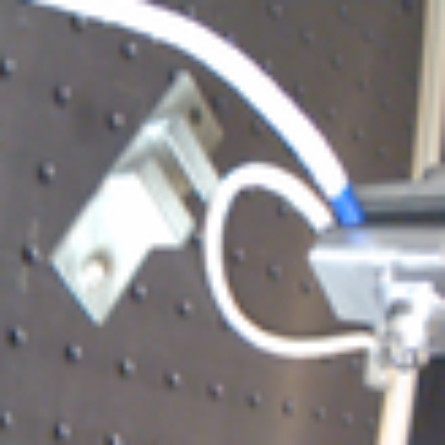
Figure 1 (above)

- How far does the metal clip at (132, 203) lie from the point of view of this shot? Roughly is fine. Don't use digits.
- Twenty-three centimetres.
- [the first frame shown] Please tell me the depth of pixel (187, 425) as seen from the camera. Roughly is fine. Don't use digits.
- Twenty-five centimetres.
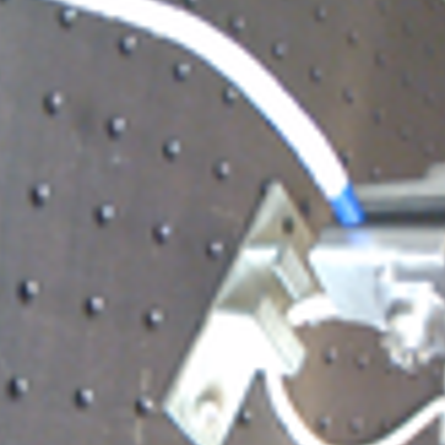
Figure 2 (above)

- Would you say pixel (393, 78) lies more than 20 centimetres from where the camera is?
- Yep.
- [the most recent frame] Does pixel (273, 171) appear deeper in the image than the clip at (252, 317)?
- Yep.
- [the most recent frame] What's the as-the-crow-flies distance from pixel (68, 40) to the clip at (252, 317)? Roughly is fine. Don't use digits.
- Ten centimetres.
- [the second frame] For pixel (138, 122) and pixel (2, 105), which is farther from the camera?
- Pixel (138, 122).
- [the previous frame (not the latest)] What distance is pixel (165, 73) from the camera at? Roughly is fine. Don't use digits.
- Twenty-five centimetres.
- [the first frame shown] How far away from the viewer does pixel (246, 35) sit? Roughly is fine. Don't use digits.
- Twenty-eight centimetres.
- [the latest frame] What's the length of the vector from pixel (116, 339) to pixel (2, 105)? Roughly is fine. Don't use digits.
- Seven centimetres.
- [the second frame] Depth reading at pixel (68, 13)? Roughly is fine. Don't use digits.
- Twenty centimetres.
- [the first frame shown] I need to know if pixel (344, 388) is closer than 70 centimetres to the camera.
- Yep.
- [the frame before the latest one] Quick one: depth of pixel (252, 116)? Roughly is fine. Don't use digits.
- Twenty-eight centimetres.
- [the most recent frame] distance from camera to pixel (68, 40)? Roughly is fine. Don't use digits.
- Nineteen centimetres.
